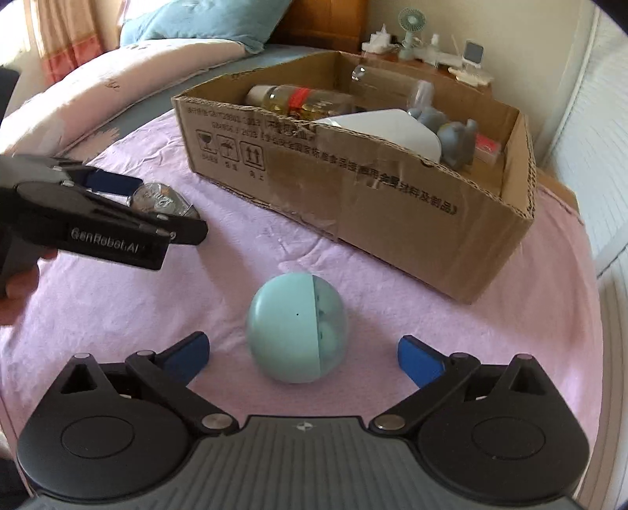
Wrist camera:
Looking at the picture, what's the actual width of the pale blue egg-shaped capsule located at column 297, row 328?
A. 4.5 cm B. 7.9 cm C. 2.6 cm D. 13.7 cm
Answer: A
